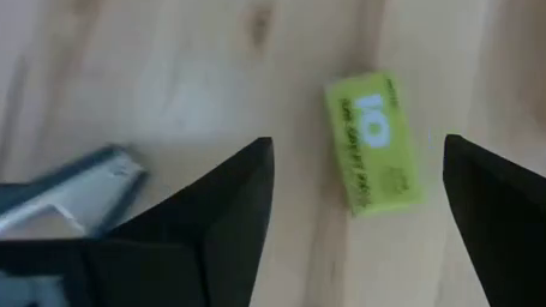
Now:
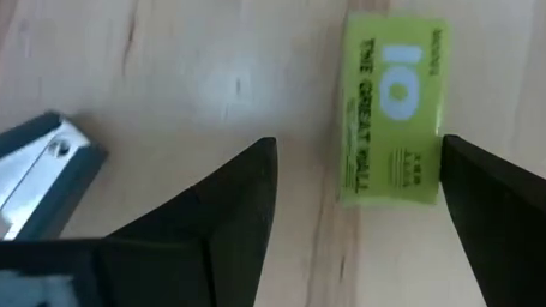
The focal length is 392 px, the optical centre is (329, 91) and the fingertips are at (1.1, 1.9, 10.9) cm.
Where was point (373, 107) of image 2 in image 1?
[359, 141]
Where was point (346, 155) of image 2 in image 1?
[348, 181]
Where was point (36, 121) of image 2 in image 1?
[97, 151]
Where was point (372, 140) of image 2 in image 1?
[365, 166]
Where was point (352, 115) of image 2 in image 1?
[346, 153]
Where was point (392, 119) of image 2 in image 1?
[375, 147]
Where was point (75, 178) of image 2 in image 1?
[126, 195]
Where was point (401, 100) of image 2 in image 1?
[378, 133]
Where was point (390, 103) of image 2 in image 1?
[371, 137]
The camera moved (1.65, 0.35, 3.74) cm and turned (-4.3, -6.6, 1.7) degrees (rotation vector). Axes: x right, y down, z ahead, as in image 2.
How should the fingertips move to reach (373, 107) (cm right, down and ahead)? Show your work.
Same point in image 1: (359, 141)
Lens distortion: small
Corrected for the turn = (359, 141) rotated by (4.3, 6.6, -1.7) degrees = (406, 110)
Disparity in x = 406 - 373 = 33 px
Pixels from centre = 406 - 329 = 77 px
Depth = (focal length × move right - pixels from centre × move ahead) / disparity = (392 × 1.65 - 77 × 3.74) / 33 = (646.8 - 287.98) / 33 = 358.82 / 33 = 10.9 cm
Right of the camera = (x - centre x) × depth / focal length = (373 - 329) × 10.9 / 392 = 1.2 cm
Down from the camera = (y - centre y) × depth / focal length = (107 - 91) × 10.9 / 392 = 0.4 cm
From the fingertips = (right, down, depth) - fingertips = (1.2, 0.4, 10.9) - (1.1, 1.9, 10.9) = (0.1, -1.5, 0.0) cm
Is that point where the fingertips would close? maybe
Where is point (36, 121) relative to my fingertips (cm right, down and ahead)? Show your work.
Same point in image 1: (97, 151)
Lens distortion: small
Corrected for the turn = (97, 151) rotated by (4.3, 6.6, -1.7) degrees = (157, 124)
Disparity in x = 157 - 36 = 121 px
Pixels from centre = 157 - 329 = -172 px
Depth = (focal length × move right - pixels from centre × move ahead) / disparity = (392 × 1.65 - (-172) × 3.74) / 121 = (646.8 - (-643.28)) / 121 = 1290.08 / 121 = 10.7 cm
Right of the camera = (x - centre x) × depth / focal length = (36 - 329) × 10.7 / 392 = -8.0 cm
Down from the camera = (y - centre y) × depth / focal length = (121 - 91) × 10.7 / 392 = 0.8 cm
From the fingertips = (right, down, depth) - fingertips = (-8.0, 0.8, 10.7) - (1.1, 1.9, 10.9) = (-9.1, -1.1, -0.2) cm
Is that point where the fingertips would close? no
